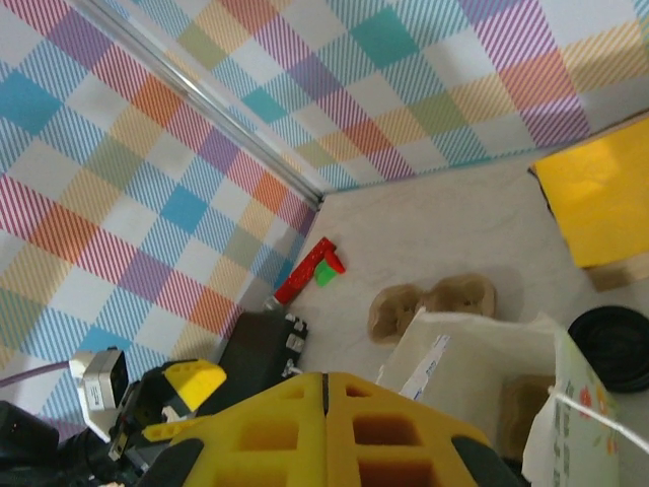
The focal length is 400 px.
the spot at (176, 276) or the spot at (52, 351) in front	The spot at (52, 351)
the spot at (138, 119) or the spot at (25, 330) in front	The spot at (25, 330)
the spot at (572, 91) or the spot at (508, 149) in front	The spot at (572, 91)
